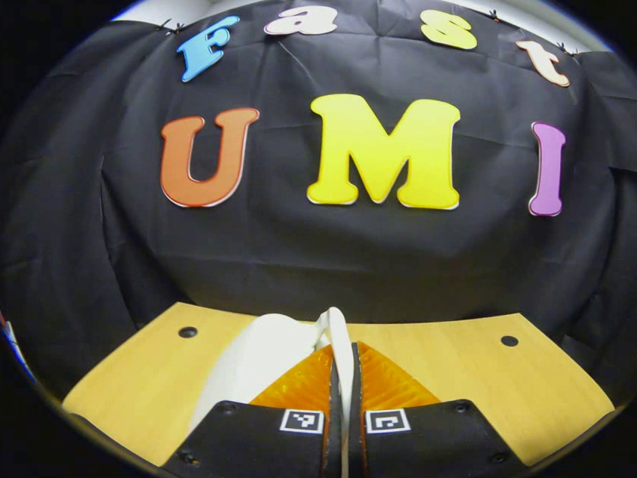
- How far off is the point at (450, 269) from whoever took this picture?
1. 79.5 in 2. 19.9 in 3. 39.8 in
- 2
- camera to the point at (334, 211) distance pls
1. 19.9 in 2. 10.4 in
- 1
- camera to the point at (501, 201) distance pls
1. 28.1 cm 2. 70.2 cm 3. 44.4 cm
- 3
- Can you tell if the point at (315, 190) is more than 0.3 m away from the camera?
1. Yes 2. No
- 1
